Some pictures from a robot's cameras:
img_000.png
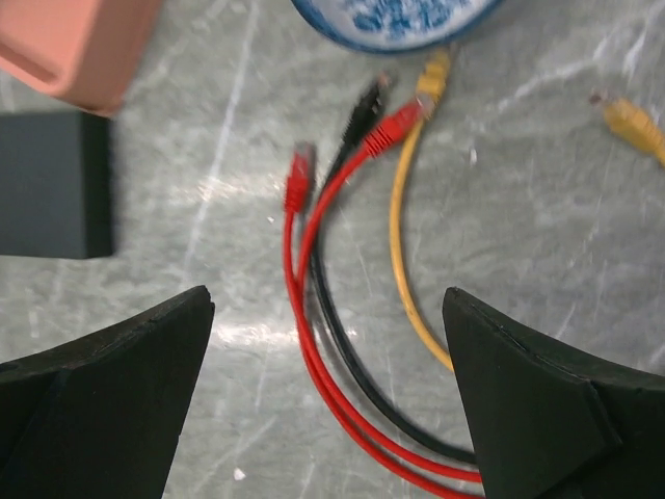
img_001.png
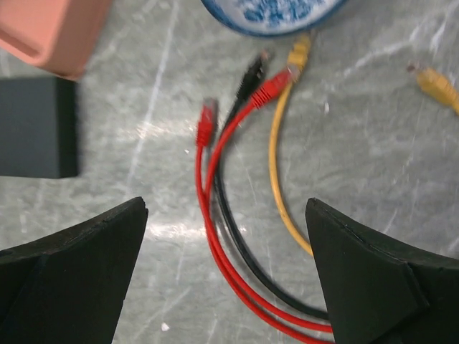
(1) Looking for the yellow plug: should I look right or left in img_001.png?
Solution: Right
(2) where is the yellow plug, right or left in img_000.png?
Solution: Right
